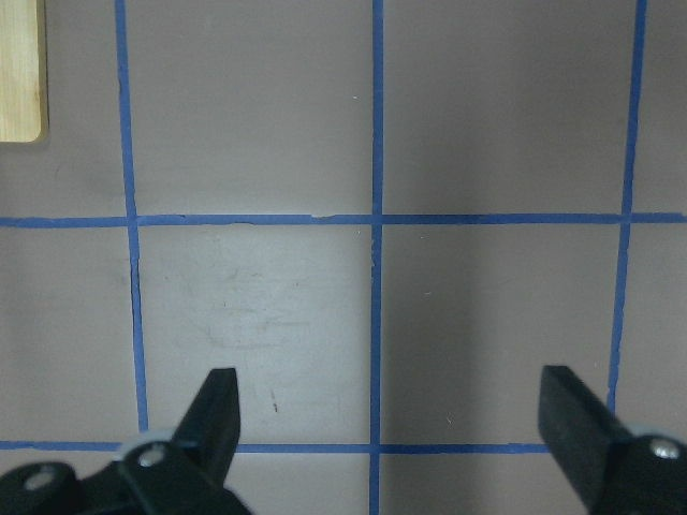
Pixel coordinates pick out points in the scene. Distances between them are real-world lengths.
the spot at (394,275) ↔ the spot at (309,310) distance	0.091 m
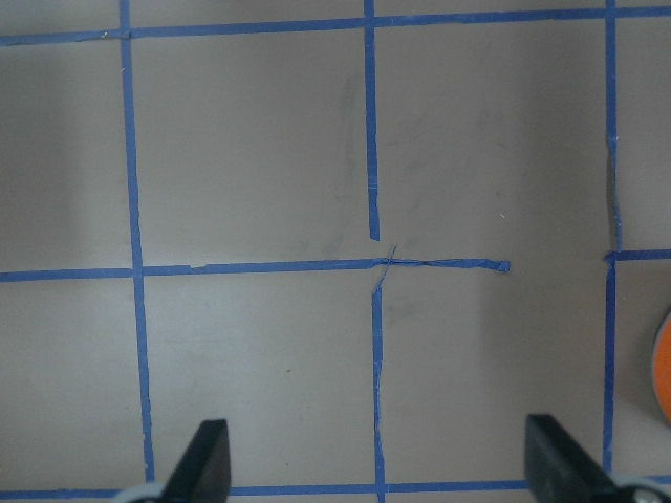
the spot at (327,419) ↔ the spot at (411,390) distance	0.092 m
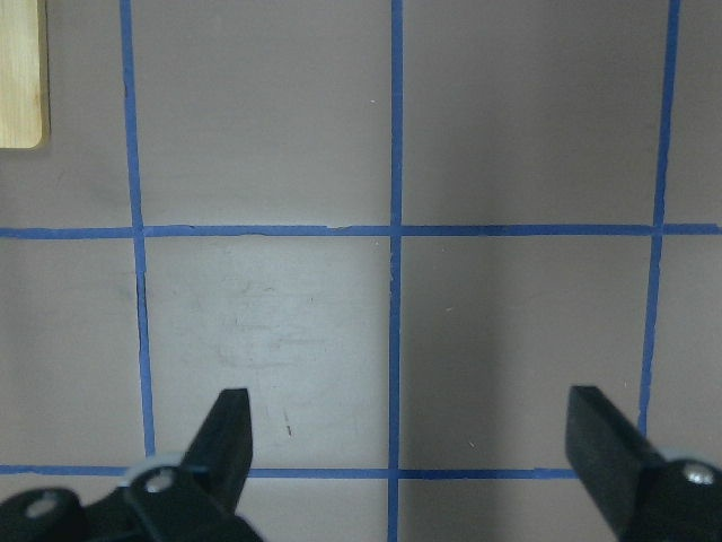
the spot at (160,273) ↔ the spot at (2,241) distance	0.151 m
